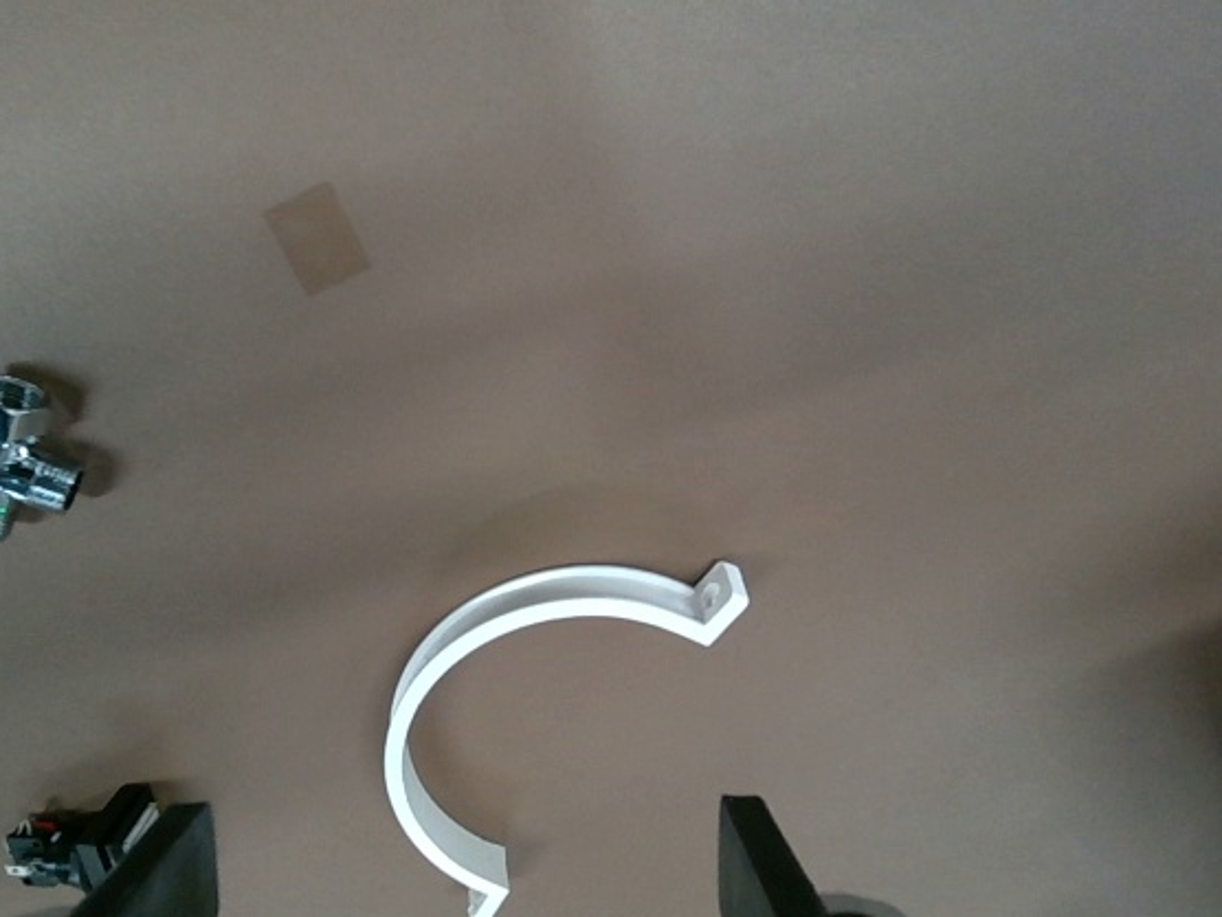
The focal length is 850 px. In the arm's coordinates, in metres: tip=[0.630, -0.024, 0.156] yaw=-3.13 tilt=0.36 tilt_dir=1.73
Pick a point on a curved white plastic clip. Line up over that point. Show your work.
Curved white plastic clip: pixel (614, 592)
Spot straight below the gripper: (470, 471)
Error right in the image ≈ 0.052 m
Error up in the image ≈ -0.047 m
Image right, in the arm's axes = (cos(yaw), sin(yaw)) = (cos(-3.13), sin(-3.13)) = (-1.000, -0.012)
Image up, in the arm's axes = (-sin(yaw), cos(yaw)) = (0.012, -1.000)
Move = error right · image right + error up · image up = 0.052 · (-1.000, -0.012) + (-0.047) · (0.012, -1.000) = (-0.053, 0.046) m
Goal = tip + move = (0.630, -0.024) + (-0.053, 0.046) = (0.577, 0.022) m
Length of the move = √((-0.053)² + 0.046²) = 0.070 m
Already lined up (within 0.02 m)? 0.070 ≥ 0.02, so no
